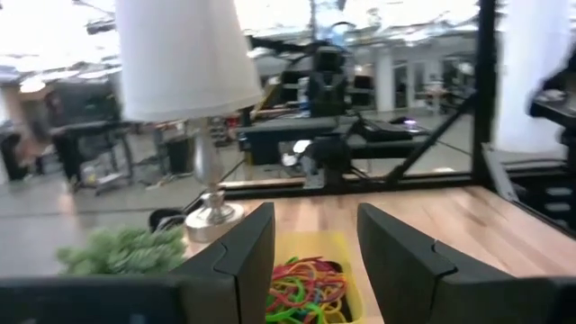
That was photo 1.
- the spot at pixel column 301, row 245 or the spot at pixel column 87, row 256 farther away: The spot at pixel column 301, row 245
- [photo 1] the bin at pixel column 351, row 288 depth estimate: 13 inches
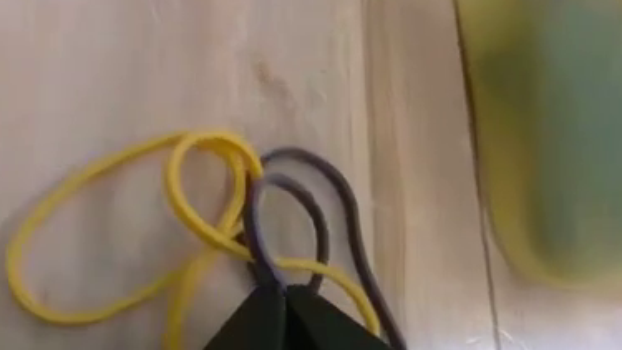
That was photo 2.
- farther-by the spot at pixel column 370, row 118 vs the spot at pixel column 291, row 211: 1 inch
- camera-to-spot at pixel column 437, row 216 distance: 6 inches
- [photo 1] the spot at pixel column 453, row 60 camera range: 136 inches
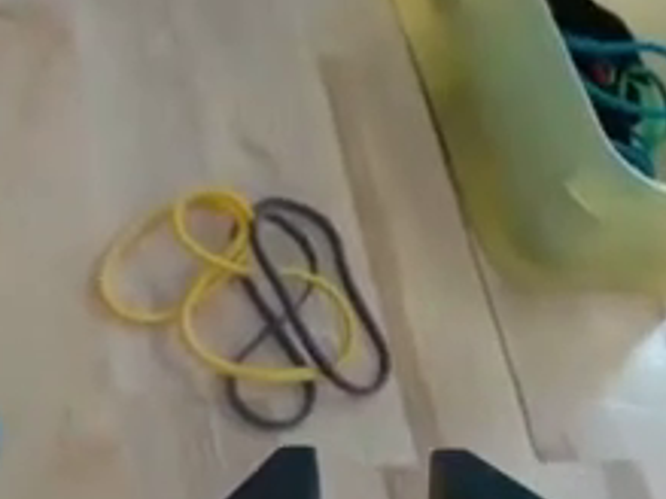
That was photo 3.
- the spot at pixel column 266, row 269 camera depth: 11 inches
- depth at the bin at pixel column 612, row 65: 15 inches
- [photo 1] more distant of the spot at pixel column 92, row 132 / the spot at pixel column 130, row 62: The spot at pixel column 92, row 132
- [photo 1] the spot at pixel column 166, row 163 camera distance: 134 inches
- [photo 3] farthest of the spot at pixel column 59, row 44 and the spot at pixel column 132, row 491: The spot at pixel column 59, row 44
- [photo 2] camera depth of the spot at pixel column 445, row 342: 6 inches
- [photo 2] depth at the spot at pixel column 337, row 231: 5 inches
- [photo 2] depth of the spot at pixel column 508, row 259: 7 inches
